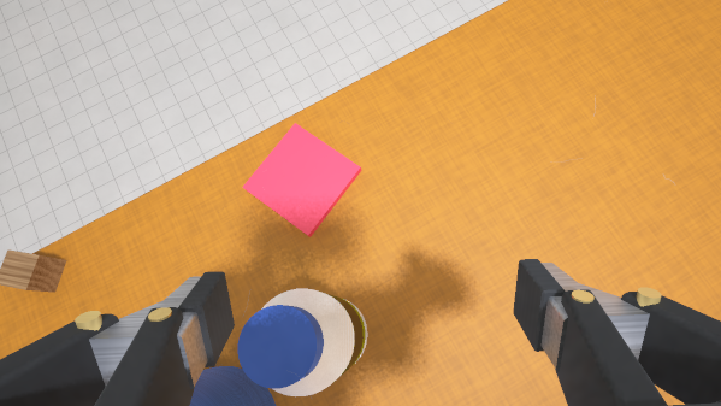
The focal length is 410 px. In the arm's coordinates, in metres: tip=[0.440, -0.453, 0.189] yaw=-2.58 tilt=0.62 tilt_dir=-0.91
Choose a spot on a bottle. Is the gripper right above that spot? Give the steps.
Bottle: pixel (301, 342)
Spot straight below the gripper: (393, 307)
Error right in the image ≈ -0.032 m
Error up in the image ≈ -0.014 m
Image right, in the arm's axes = (cos(yaw), sin(yaw)) = (cos(-2.58), sin(-2.58)) = (-0.846, -0.533)
Image up, in the arm's axes = (-sin(yaw), cos(yaw)) = (0.533, -0.846)
Move = error right × image right + error up × image up = -0.032 × (-0.846, -0.533) + (-0.014) × (0.533, -0.846) = (0.020, 0.029) m
Goal = tip + move = (0.440, -0.453) + (0.020, 0.029) = (0.460, -0.424) m
Distance to move = √(0.020² + 0.029²) = 0.035 m
Lined up (within 0.02 m)? 0.035 ≥ 0.02, so no
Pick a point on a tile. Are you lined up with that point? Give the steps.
Tile: pixel (302, 178)
Spot straight below the gripper: (393, 307)
Error right in the image ≈ -0.058 m
Error up in the image ≈ 0.088 m
Image right, in the arm's axes = (cos(yaw), sin(yaw)) = (cos(-2.58), sin(-2.58)) = (-0.846, -0.533)
Image up, in the arm's axes = (-sin(yaw), cos(yaw)) = (0.533, -0.846)
Move = error right × image right + error up × image up = -0.058 × (-0.846, -0.533) + 0.088 × (0.533, -0.846) = (0.096, -0.044) m
Goal = tip + move = (0.440, -0.453) + (0.096, -0.044) = (0.536, -0.497) m
Distance to move = √(0.096² + (-0.044)²) = 0.106 m
Lined up (within 0.02 m)? 0.106 ≥ 0.02, so no
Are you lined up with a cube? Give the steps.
Cube: pixel (30, 271)
Spot straight below the gripper: (393, 307)
Error right in the image ≈ -0.226 m
Error up in the image ≈ 0.033 m
Image right, in the arm's axes = (cos(yaw), sin(yaw)) = (cos(-2.58), sin(-2.58)) = (-0.846, -0.533)
Image up, in the arm's axes = (-sin(yaw), cos(yaw)) = (0.533, -0.846)
Move = error right × image right + error up × image up = -0.226 × (-0.846, -0.533) + 0.033 × (0.533, -0.846) = (0.209, 0.093) m
Goal = tip + move = (0.440, -0.453) + (0.209, 0.093) = (0.649, -0.360) m
Distance to move = √(0.209² + 0.093²) = 0.229 m
Lined up (within 0.02 m)? 0.229 ≥ 0.02, so no
